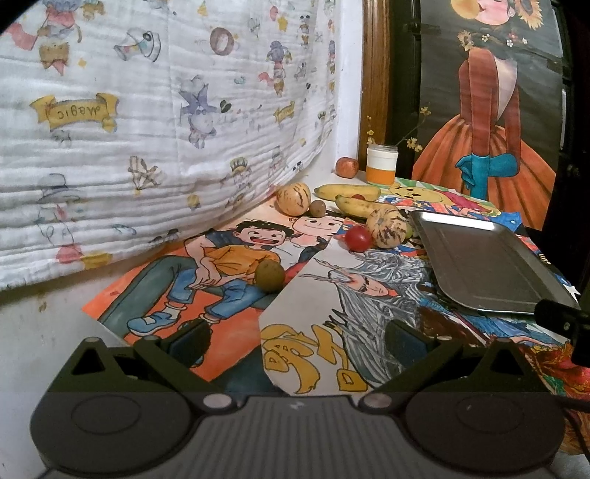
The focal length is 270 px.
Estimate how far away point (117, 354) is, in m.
0.072
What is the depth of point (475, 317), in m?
0.210
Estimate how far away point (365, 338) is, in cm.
17.0
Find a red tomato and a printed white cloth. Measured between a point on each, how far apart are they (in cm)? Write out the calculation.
Red tomato: pixel (357, 238), depth ≈ 31.5 cm
Printed white cloth: pixel (150, 120), depth ≈ 18.7 cm
Offset in the image plane ≈ 21.6 cm
Depth offset = 31.5 − 18.7 = 12.8 cm
Total distance = √(offset in the image plane² + depth offset²) = √(21.6² + 12.8²) = 25.1 cm
